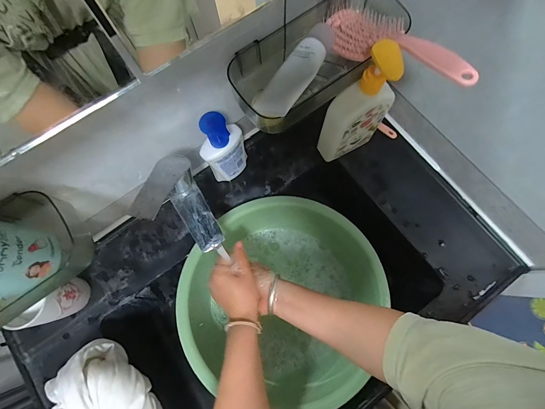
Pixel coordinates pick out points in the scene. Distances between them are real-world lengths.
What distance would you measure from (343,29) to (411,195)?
0.31 metres

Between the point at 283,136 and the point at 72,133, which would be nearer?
the point at 72,133

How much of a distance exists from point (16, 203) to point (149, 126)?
180 mm

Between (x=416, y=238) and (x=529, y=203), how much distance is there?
0.16 metres

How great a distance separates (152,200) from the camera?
324mm

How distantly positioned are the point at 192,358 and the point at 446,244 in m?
0.47

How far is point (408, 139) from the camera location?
53.6 cm

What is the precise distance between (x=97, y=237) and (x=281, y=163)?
365mm

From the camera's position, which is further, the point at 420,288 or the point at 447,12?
the point at 420,288

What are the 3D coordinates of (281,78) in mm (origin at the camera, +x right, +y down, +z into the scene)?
(11, -166, 367)

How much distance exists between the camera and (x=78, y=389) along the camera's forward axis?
0.37 m

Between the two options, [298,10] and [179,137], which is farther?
[179,137]

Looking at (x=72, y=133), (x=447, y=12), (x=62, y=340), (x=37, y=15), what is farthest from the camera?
(x=62, y=340)

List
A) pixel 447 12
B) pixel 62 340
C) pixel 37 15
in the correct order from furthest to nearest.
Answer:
1. pixel 62 340
2. pixel 37 15
3. pixel 447 12

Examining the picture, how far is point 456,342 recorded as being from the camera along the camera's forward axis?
0.966 ft

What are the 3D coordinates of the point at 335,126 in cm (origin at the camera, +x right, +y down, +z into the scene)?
(10.0, -12.3, 43.7)

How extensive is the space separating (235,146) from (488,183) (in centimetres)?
41.3

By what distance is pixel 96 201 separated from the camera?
1.406 feet

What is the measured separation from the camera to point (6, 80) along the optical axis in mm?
385

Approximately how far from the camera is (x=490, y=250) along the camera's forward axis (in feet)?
1.61

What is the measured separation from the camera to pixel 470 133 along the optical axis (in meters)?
0.42

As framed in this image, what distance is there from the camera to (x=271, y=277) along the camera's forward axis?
1.427 ft

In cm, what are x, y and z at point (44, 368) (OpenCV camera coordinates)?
(-37.8, 27.1, 45.9)
